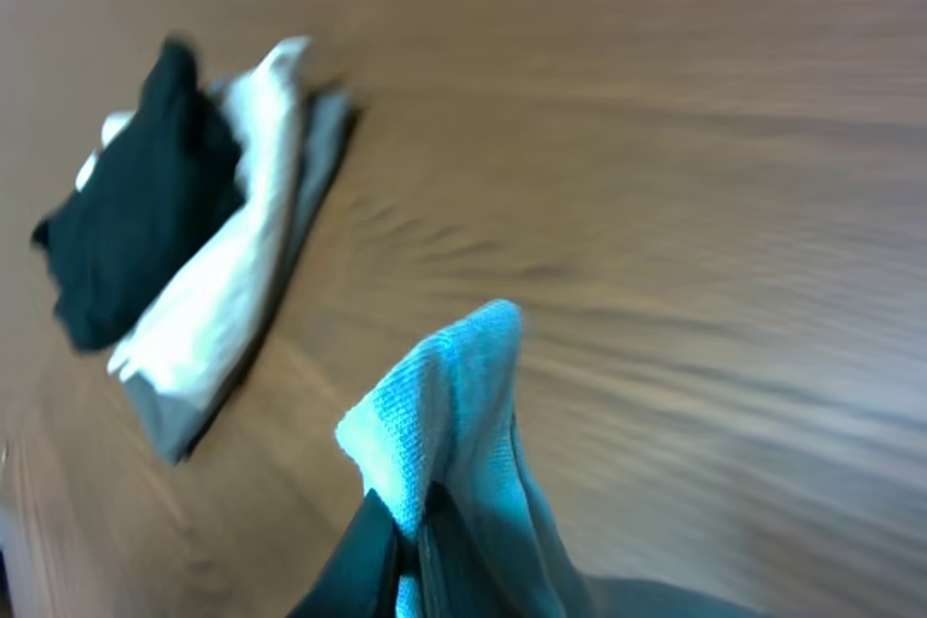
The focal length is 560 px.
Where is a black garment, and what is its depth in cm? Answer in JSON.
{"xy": [131, 225], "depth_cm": 41.6}
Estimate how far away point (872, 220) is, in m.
0.202
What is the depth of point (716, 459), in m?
0.213
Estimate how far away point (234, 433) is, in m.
0.419
